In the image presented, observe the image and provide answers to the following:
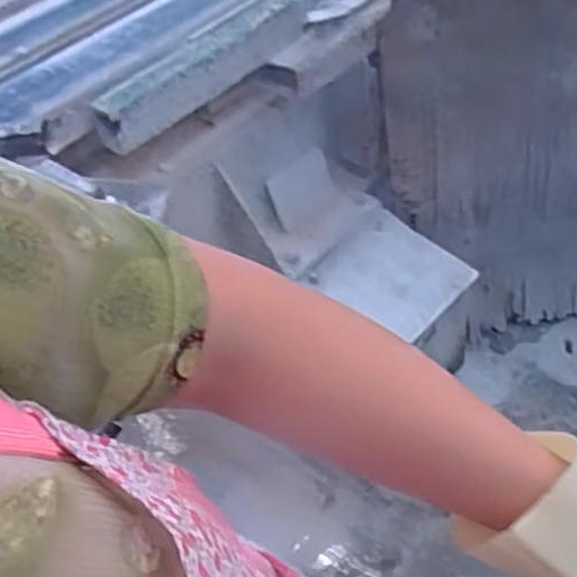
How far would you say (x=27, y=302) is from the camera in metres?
0.223

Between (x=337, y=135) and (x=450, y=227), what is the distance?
322mm

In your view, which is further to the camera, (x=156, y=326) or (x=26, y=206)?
(x=156, y=326)

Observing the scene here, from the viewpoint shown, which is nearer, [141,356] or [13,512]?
[13,512]

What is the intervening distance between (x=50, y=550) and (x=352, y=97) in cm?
121.9

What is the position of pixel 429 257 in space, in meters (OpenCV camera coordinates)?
(0.260, -0.053, 1.292)

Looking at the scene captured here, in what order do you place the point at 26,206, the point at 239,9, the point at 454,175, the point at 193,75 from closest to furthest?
the point at 26,206 → the point at 193,75 → the point at 239,9 → the point at 454,175

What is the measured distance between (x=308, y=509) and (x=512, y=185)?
762mm

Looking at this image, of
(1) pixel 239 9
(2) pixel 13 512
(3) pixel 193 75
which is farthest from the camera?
(1) pixel 239 9

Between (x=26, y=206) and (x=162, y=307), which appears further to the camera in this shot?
(x=162, y=307)

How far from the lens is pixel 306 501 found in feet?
4.486

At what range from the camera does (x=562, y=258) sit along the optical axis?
152.0cm

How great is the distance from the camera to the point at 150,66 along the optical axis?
104.6 cm

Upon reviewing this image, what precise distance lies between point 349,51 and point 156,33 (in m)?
0.316

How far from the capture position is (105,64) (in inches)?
43.91

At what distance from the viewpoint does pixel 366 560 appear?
127.0 centimetres

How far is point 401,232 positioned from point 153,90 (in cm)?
51.8

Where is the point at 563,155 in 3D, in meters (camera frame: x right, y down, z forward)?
(0.543, -0.258, 1.391)

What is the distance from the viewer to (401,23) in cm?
124.4

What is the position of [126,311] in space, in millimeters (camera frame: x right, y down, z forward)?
(-53, 9, 249)

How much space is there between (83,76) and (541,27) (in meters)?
0.748

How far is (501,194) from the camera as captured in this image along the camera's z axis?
4.701 feet

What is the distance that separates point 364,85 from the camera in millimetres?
1302
